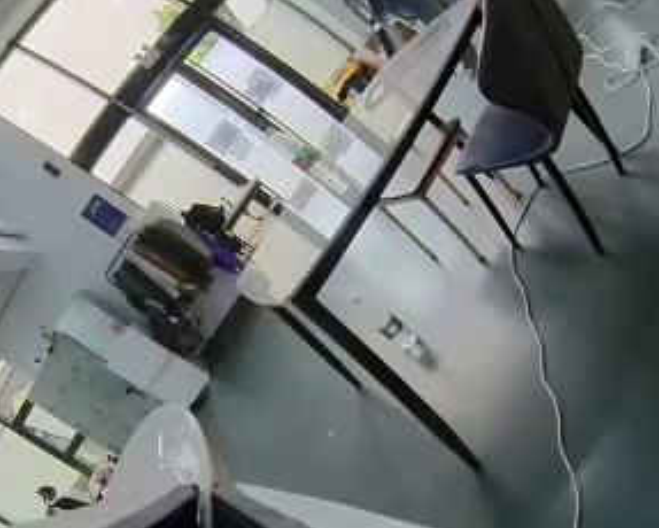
The distance between the lens and the surface at (60,437) is 3.2 m.
The surface at (398,233) is at a depth of 2.2 m.
Judging by eye, the surface at (334,53) is 4.7 m from the camera.
The scene depth at the surface at (311,462) is 1.4 m.
From the camera's viewpoint, the closer of the surface at (462,134) and the surface at (37,366) is the surface at (462,134).
The surface at (19,288) appears at a camera distance of 2.8 m.
